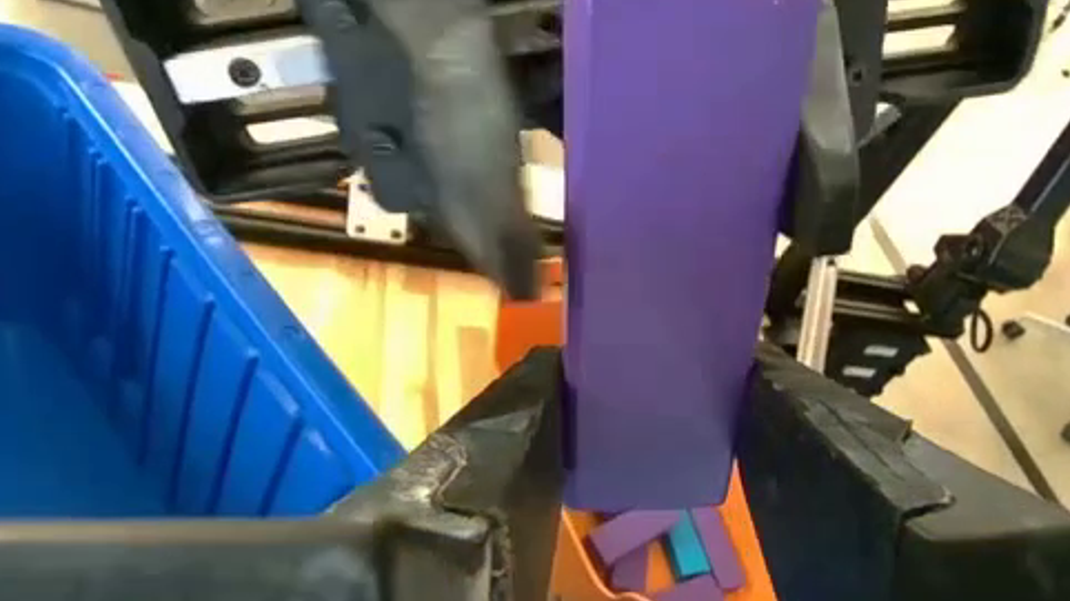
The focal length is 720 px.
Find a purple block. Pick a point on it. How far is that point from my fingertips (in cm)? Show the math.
Where the fingertips would meet: at (657, 377), depth ~ 11.0 cm
Purple block: at (687, 25), depth ~ 7.5 cm
Ahead = object depth - fingertip depth = 7.5 - 11.0 = -3.5 cm
Right of the fingertips ~ 0.0 cm
Down from the fingertips ~ -4.3 cm
Total distance = sqrt(ahead**2 + right**2 + down**2) = sqrt((-3.5)**2 + 0.0**2 + (-4.3)**2) = 5.5 cm
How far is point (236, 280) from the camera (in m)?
0.30
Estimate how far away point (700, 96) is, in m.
0.08
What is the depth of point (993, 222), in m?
0.84
